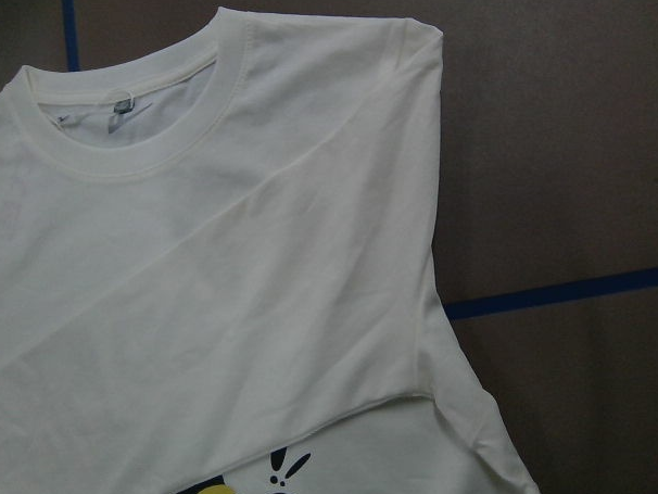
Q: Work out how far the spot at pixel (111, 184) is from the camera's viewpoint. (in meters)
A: 0.363 m
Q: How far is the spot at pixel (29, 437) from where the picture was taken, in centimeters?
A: 35.4 cm
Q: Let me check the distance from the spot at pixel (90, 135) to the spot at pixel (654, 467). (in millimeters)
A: 414 mm
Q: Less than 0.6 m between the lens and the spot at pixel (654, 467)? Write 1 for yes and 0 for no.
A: 1
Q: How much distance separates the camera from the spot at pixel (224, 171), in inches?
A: 13.5 in
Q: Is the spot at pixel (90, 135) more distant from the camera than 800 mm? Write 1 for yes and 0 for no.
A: 0
